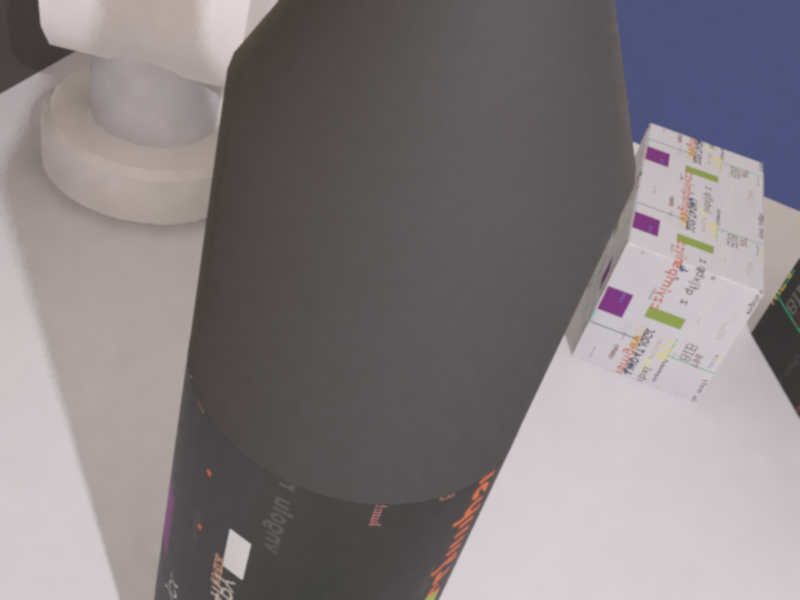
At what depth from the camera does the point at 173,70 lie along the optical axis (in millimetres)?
486

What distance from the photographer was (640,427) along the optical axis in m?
0.496

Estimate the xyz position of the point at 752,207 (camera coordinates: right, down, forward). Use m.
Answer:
(0.187, -0.049, 0.528)

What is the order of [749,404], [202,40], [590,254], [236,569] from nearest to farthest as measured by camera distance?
[590,254]
[236,569]
[202,40]
[749,404]

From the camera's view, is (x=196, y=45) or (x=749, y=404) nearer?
(x=196, y=45)

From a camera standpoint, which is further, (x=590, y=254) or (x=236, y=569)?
(x=236, y=569)

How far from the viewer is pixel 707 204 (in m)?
0.520

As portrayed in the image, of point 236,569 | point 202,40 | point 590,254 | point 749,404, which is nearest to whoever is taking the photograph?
point 590,254

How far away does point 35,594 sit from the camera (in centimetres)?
35.7

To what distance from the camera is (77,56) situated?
2.061 ft

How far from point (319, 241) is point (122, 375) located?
284 mm

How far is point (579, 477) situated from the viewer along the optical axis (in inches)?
18.15

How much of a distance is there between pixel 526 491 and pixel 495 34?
310 millimetres

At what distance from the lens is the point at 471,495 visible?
24.2cm

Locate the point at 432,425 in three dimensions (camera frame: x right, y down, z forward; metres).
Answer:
(0.007, 0.027, 0.211)

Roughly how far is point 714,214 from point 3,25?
40.0 centimetres

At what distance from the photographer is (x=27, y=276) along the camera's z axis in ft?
1.555

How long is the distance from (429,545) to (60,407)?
230 mm

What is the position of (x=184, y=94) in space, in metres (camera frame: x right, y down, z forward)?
(-0.108, -0.103, 0.500)

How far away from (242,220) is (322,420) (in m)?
0.046

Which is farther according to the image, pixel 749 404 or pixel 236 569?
pixel 749 404

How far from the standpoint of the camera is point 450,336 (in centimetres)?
19.3

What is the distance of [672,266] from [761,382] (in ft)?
0.378
